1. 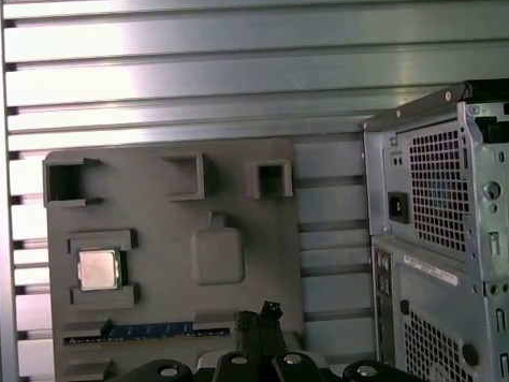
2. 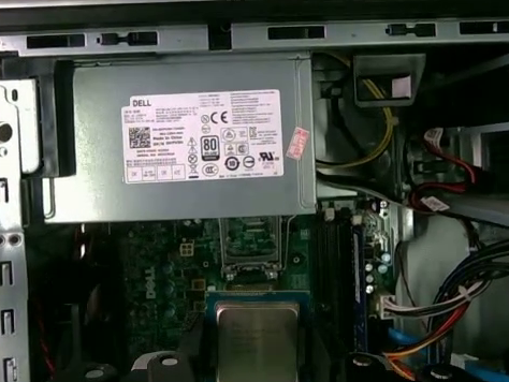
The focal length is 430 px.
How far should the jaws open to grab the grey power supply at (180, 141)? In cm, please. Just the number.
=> 7.9
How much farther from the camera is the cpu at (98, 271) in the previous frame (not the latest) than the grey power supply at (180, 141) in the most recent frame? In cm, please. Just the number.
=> 15.0
